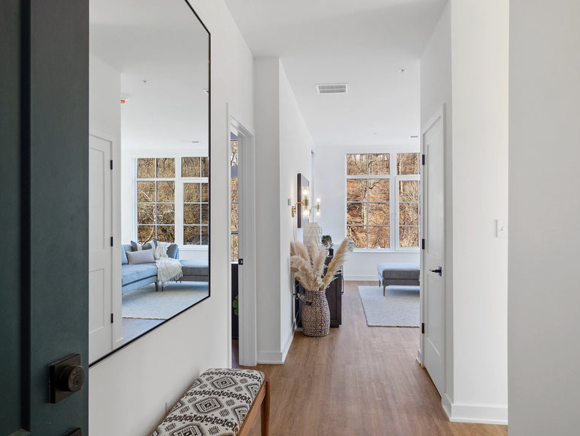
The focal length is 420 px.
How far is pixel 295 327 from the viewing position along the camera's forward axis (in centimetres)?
487

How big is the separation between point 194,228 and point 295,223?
11.0ft

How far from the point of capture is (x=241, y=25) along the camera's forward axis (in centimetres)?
315

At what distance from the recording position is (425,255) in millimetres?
3610

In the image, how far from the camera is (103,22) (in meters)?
1.35

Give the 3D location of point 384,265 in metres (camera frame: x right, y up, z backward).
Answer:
(1.64, -0.83, -7.32)

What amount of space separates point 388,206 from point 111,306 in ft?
26.0

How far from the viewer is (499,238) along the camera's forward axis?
8.89 feet

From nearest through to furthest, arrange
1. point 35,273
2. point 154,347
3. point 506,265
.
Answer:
point 35,273 → point 154,347 → point 506,265

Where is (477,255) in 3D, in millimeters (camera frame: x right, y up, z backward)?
(1206, -246, -2723)

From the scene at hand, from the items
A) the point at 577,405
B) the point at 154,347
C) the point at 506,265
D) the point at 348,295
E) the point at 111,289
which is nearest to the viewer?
the point at 577,405

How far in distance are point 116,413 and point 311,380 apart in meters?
2.16

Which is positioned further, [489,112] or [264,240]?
[264,240]

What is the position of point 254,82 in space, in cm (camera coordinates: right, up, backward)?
(-32, 122, -378)

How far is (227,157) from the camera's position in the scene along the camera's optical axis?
2.81 meters

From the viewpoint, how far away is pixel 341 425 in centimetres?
261

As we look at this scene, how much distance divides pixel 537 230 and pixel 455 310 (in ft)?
5.12

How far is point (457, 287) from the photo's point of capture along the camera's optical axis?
273cm

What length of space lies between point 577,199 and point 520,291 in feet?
1.49

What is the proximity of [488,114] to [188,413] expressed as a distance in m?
2.46

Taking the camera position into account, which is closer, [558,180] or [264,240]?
[558,180]

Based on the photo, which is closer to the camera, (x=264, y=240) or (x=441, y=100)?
(x=441, y=100)

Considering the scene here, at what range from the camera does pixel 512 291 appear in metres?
1.51
